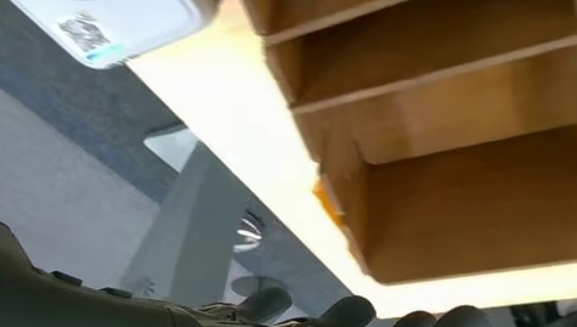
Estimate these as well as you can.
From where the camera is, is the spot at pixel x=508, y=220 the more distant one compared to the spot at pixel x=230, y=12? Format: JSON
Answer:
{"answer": false}
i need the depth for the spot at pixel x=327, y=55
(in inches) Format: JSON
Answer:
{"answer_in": 7.8}
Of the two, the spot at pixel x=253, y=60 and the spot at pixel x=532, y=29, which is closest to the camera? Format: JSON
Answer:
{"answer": "spot at pixel x=532, y=29"}
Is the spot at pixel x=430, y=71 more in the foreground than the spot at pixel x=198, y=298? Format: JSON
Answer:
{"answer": true}
